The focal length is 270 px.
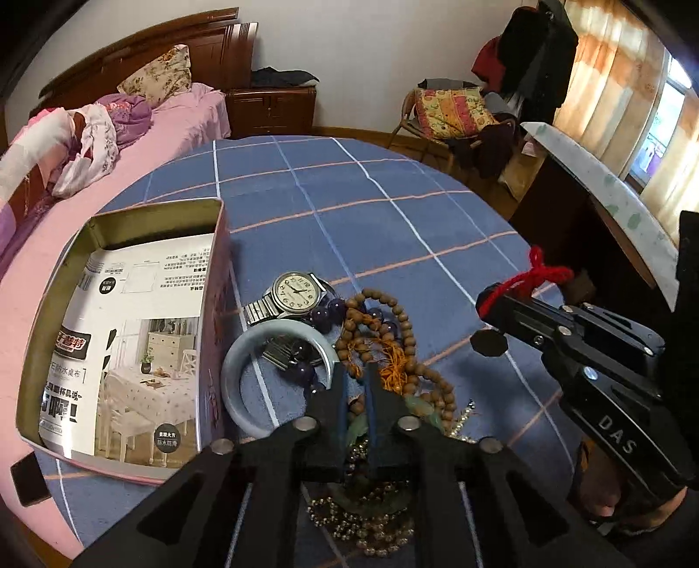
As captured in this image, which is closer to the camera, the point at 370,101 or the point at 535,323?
the point at 535,323

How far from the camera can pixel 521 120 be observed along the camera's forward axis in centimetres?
121.6

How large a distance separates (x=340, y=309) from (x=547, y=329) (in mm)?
130

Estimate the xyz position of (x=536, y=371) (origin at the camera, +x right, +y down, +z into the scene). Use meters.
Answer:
(0.160, 0.060, 0.189)

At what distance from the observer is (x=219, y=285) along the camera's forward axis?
6.29 inches

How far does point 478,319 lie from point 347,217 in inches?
6.21

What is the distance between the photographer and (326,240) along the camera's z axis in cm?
23.9

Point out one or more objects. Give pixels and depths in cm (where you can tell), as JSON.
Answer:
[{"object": "pale jade bangle", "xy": [245, 384]}, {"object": "printed leaflet", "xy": [130, 341], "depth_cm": 14.4}, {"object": "silver wristwatch", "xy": [297, 295], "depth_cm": 18.4}, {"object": "brown wooden bead strand", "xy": [408, 341]}, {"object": "open tin box", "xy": [218, 271], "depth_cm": 16.0}]

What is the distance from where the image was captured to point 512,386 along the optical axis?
0.589 feet

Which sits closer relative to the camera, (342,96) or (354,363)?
(354,363)

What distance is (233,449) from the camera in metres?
0.06

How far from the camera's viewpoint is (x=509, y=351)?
19.9cm

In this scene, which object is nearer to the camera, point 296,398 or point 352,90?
point 296,398

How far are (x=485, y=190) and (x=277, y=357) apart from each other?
2138 mm

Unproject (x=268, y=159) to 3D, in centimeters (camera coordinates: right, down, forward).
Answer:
(-10.8, -18.5, 30.3)

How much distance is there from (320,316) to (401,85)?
216.9cm

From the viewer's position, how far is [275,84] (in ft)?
3.81

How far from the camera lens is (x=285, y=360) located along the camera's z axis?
152mm
